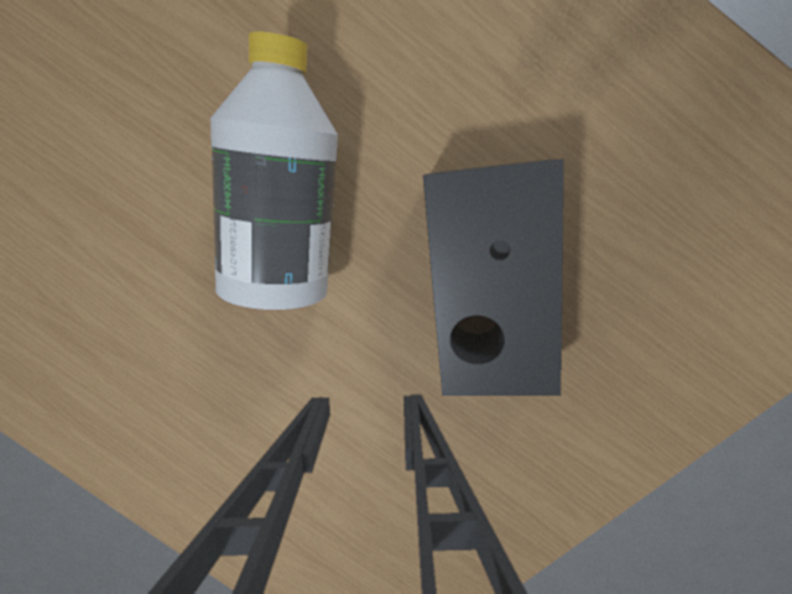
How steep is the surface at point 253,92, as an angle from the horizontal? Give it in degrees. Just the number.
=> 38
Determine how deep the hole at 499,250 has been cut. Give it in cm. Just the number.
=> 0.6
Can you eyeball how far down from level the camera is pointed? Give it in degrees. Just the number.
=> 69
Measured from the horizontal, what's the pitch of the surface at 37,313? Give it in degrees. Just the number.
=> 0
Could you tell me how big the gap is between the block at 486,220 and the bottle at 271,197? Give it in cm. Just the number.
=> 5.3
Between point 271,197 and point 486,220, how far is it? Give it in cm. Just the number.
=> 11.3
